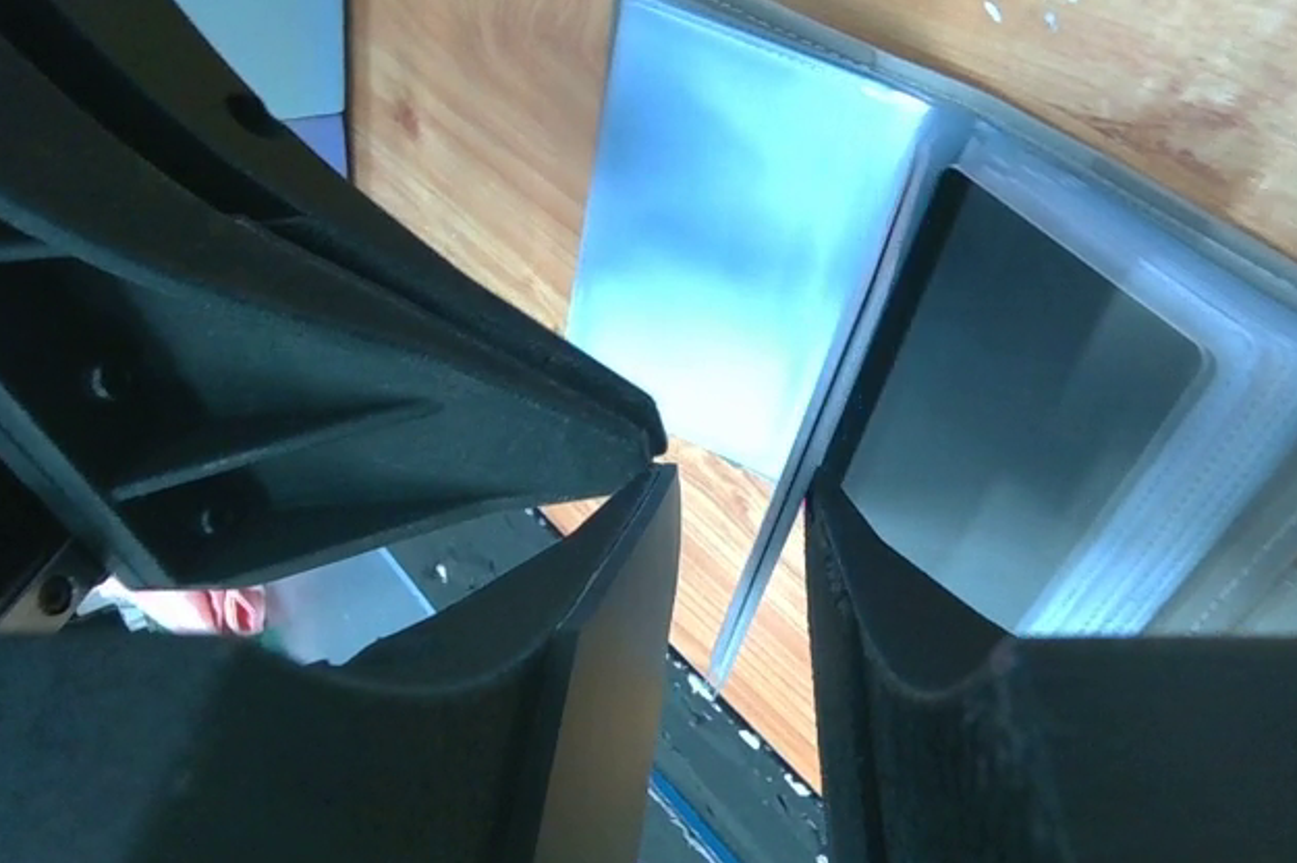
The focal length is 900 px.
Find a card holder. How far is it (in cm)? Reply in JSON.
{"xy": [1154, 492], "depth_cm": 13.7}
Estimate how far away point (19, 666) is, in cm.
3.3
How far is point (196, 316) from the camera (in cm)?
12.4
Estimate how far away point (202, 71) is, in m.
0.132
